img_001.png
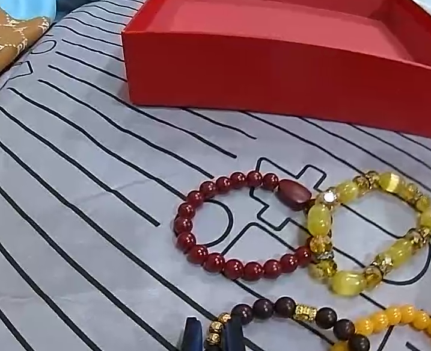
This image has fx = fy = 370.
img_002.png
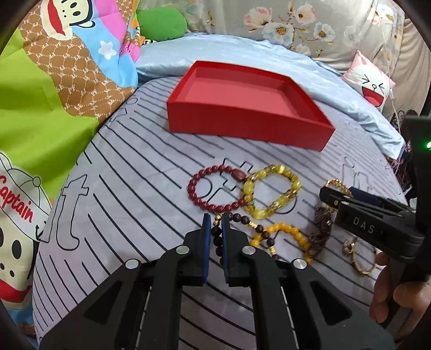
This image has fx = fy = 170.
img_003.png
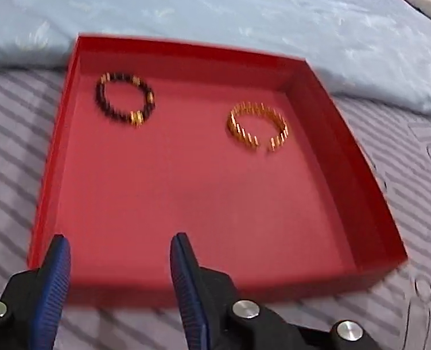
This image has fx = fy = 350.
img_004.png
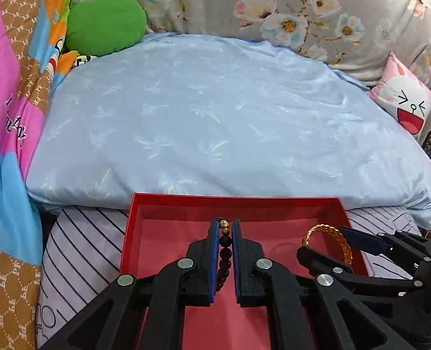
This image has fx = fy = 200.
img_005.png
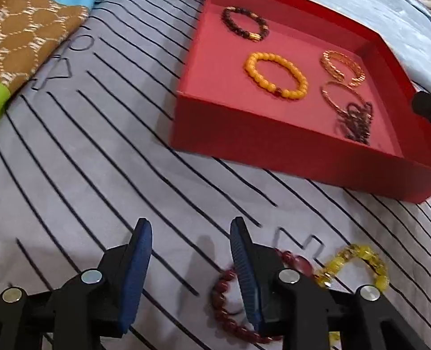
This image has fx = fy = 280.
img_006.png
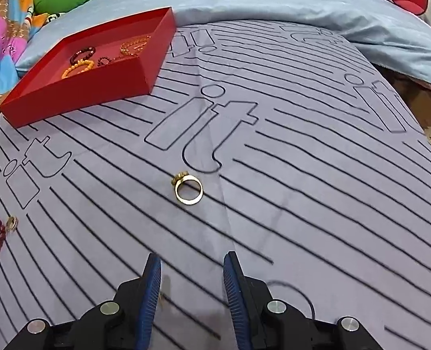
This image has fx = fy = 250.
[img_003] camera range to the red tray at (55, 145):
213 millimetres
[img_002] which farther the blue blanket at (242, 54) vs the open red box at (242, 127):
The blue blanket
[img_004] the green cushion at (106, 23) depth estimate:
442 millimetres
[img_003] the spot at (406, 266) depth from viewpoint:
278 millimetres
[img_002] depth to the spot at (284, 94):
355 millimetres
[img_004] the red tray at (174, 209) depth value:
199 millimetres
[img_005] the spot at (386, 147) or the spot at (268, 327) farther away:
The spot at (386, 147)
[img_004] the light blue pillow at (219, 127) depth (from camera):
287 millimetres
